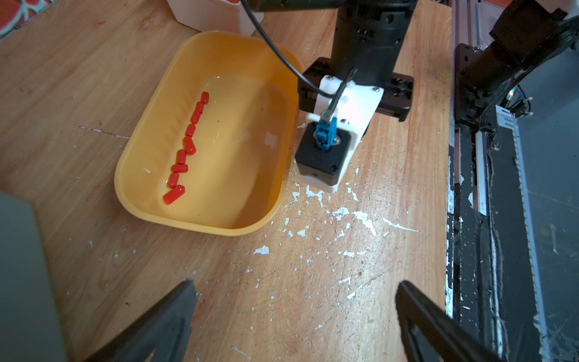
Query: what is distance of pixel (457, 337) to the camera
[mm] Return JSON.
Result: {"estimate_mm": 63}
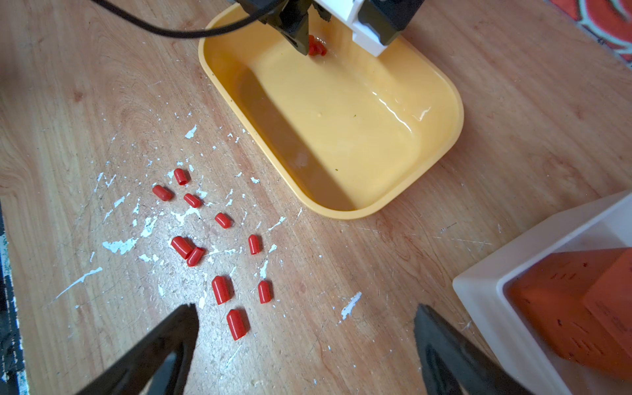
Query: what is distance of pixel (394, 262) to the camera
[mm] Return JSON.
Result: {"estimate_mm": 218}
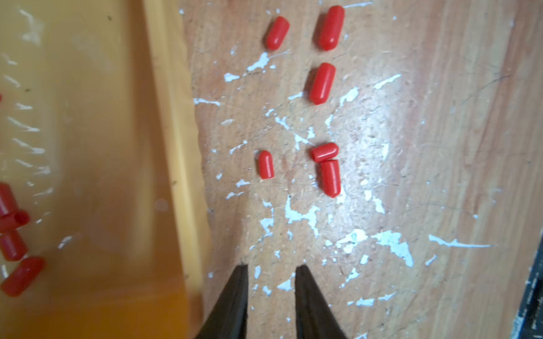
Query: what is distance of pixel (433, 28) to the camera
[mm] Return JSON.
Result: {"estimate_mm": 136}
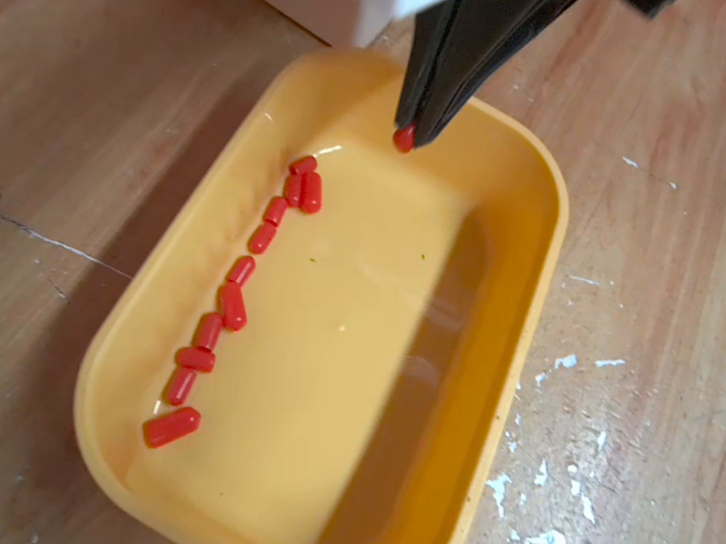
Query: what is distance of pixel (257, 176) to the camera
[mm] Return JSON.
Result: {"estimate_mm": 291}
